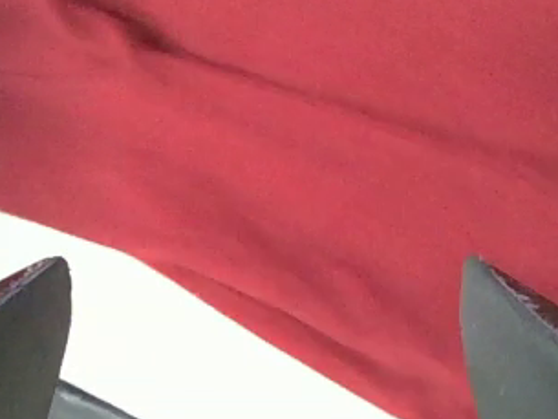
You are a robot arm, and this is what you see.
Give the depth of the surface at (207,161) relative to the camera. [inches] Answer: 12.9
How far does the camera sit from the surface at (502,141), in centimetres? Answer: 25.3
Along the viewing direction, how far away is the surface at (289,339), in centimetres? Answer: 32.1
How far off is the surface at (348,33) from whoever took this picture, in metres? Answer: 0.276
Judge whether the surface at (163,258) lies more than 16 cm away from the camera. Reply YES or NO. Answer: YES
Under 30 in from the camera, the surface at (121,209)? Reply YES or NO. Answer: YES
